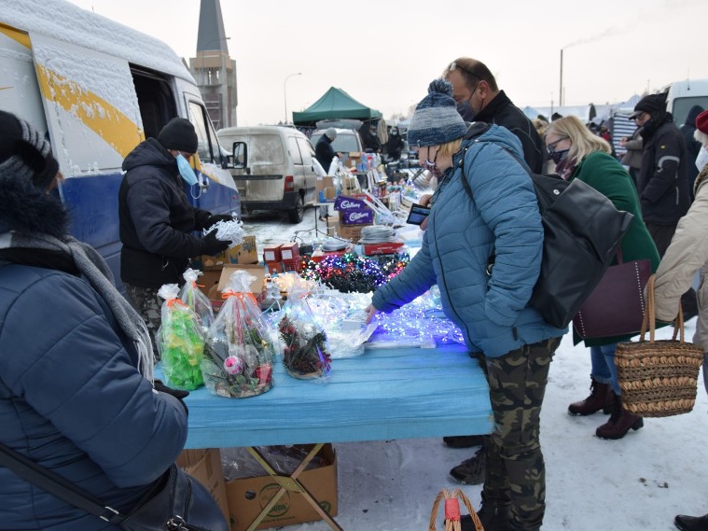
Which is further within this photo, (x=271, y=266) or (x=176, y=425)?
(x=271, y=266)

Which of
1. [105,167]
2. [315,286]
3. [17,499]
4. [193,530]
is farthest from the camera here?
[105,167]

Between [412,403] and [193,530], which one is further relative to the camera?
[412,403]

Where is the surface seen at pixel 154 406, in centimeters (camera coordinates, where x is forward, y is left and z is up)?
(112, 43, -30)

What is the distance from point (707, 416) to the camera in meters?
3.42

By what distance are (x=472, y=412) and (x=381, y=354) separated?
0.56 metres

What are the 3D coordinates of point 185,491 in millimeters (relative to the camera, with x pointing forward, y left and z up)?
(1438, 470, -628)

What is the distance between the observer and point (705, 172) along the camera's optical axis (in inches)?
87.8

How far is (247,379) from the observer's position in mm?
2064

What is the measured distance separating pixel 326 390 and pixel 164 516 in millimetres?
902

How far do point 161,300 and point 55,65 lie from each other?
172cm

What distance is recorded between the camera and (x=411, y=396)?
6.74ft

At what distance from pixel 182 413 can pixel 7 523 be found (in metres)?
0.40

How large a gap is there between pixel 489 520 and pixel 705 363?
1.21 meters

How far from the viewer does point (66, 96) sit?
3.50 meters

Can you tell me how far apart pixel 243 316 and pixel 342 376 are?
0.49m

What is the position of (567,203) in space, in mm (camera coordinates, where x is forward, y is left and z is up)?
(1878, -779, 225)

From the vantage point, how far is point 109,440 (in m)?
1.04

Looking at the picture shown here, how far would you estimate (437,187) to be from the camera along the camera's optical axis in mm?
2221

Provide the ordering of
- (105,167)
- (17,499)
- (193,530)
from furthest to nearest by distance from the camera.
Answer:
(105,167) > (193,530) > (17,499)

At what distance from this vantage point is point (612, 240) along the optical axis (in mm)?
1844

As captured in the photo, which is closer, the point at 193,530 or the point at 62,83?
the point at 193,530

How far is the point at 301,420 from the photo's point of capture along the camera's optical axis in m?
2.01
